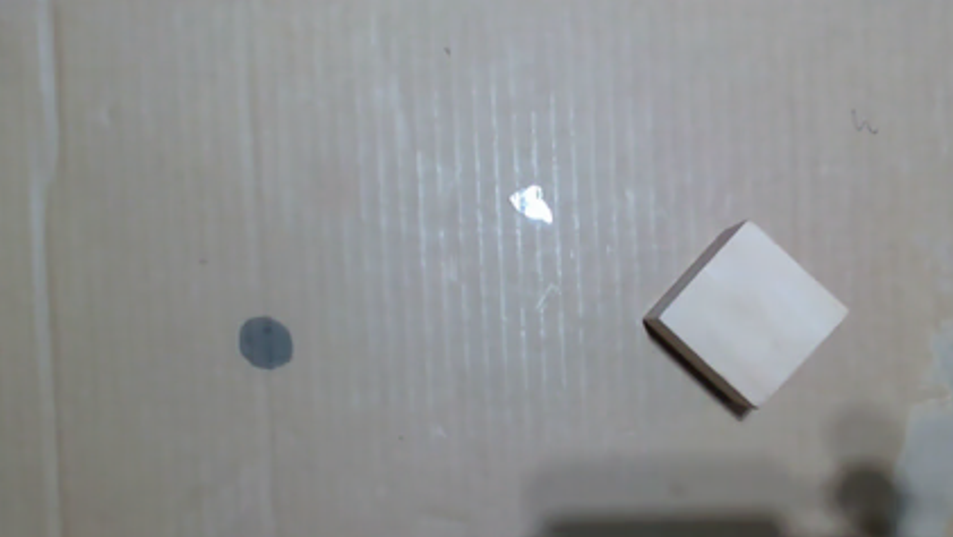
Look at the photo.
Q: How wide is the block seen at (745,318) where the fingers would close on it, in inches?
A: 2.1 in.
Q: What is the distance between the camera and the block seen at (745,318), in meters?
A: 0.369 m.
